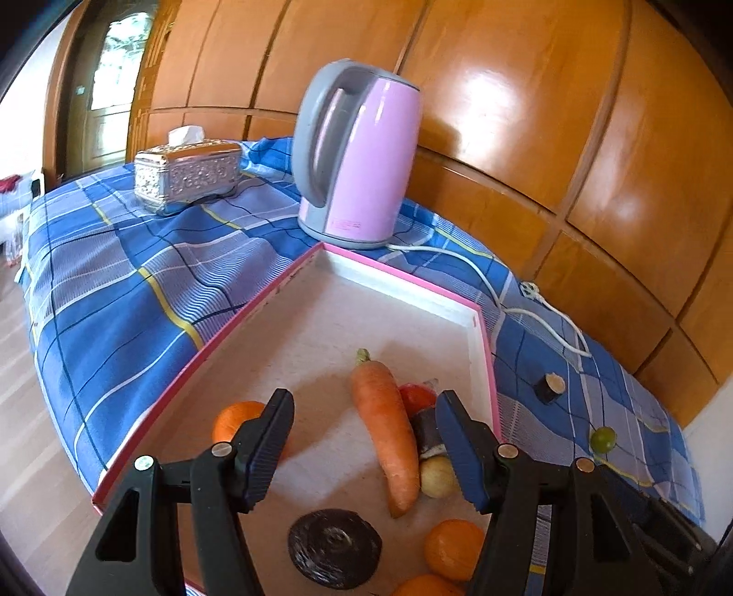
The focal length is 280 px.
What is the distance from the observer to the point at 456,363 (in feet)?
0.814

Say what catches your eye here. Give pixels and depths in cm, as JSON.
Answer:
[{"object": "small yellow fruit", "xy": [438, 477], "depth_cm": 13.4}, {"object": "carrot", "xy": [385, 431], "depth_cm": 14.9}, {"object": "silver tissue box", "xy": [188, 177], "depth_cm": 32.6}, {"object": "pink electric kettle", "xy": [358, 156], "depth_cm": 29.5}, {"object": "dark disc", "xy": [335, 548], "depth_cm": 9.2}, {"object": "red fruit", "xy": [415, 397], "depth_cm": 17.4}]

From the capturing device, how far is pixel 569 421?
0.805 feet

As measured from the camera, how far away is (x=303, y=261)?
26.6 cm

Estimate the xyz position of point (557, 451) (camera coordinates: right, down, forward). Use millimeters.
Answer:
(189, 129, 205)

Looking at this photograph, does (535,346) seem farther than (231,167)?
No

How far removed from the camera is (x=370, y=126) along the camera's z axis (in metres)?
0.274

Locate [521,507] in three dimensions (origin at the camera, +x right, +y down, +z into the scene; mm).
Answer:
(39, 46, 50)

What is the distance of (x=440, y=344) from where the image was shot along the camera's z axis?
26.2 centimetres

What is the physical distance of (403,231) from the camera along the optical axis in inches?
19.19

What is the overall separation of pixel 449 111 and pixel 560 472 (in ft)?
1.822

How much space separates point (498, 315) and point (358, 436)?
0.852 feet

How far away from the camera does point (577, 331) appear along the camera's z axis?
1.311ft

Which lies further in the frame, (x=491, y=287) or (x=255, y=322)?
(x=491, y=287)

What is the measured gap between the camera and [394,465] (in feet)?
0.452

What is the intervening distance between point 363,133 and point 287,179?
326 mm

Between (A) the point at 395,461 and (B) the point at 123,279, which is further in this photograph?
(B) the point at 123,279

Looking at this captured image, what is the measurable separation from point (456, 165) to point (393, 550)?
0.553 meters
